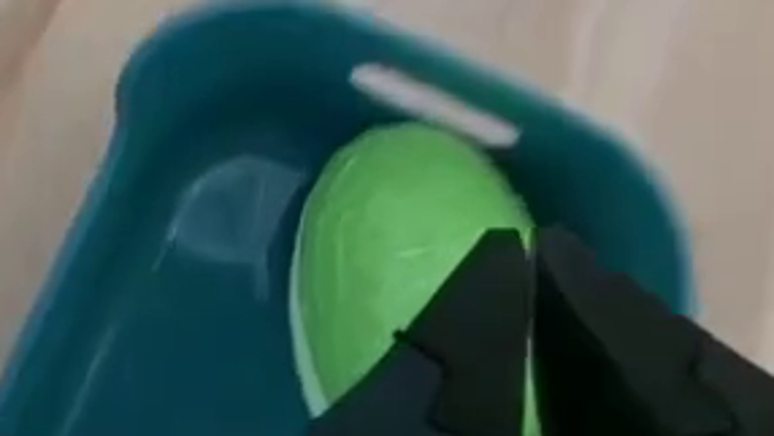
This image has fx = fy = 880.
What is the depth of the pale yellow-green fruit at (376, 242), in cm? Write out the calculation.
True span ~ 4.6 cm
Opposite edges: (289, 314), (484, 155)
Span in pixels = sqrt((484 - 289)**2 + (314 - 155)**2) = 252 px
Distance = focal length * true span / span in pixels = 880 * 4.6 / 252 = 16.1 cm
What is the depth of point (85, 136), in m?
0.18
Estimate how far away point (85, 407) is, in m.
0.17
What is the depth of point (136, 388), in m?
0.17
